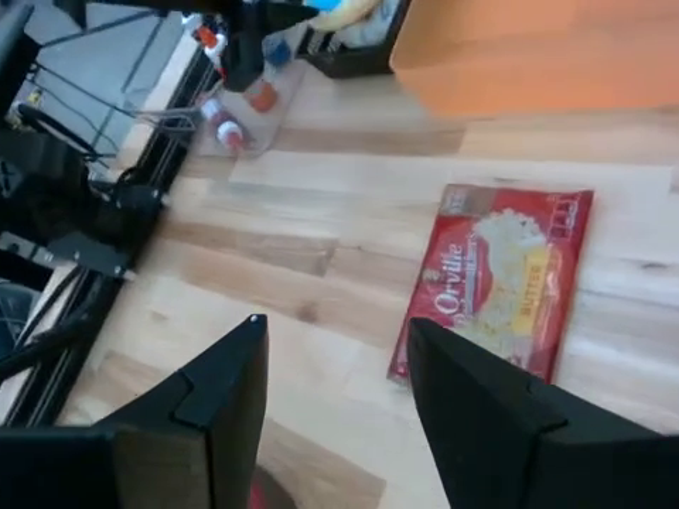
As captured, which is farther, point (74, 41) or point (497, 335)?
point (74, 41)

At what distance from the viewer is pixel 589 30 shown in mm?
399

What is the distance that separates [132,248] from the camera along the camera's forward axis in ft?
1.82

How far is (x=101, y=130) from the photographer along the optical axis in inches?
106.96

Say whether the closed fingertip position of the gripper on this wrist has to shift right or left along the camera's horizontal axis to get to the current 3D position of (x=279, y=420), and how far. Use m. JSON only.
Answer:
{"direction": "left", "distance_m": 0.051}

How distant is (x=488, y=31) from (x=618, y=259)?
0.25 metres

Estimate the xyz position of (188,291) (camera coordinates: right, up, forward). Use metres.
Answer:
(-0.169, -0.042, 0.501)

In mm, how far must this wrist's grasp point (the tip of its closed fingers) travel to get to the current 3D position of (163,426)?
57

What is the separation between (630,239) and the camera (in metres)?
0.32

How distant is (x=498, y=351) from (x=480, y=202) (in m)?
0.11

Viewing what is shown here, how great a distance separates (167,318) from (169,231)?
12.2 centimetres

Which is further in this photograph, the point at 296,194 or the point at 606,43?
the point at 296,194

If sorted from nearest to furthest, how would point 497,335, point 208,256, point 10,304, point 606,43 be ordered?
point 497,335
point 606,43
point 208,256
point 10,304

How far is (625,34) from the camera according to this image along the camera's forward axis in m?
0.38

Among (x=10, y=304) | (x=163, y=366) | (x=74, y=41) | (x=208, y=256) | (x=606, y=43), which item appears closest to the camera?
(x=606, y=43)

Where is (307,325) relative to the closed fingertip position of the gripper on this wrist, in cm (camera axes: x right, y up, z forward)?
(-2.9, -4.5, 30.0)

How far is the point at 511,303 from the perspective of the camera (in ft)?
1.06

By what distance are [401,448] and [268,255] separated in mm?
225

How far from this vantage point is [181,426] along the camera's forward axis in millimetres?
58

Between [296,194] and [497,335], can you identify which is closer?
[497,335]

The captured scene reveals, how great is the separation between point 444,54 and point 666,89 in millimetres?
189

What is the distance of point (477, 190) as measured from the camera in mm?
369

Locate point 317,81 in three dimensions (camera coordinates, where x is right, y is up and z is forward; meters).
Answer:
(-0.026, 0.203, 0.540)

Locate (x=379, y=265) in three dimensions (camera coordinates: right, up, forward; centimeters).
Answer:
(3.4, -0.9, 40.0)

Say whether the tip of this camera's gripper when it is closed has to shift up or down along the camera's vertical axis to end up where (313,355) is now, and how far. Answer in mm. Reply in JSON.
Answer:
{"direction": "down", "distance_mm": 68}

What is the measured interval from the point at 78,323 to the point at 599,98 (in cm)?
56.9

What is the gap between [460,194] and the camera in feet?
1.23
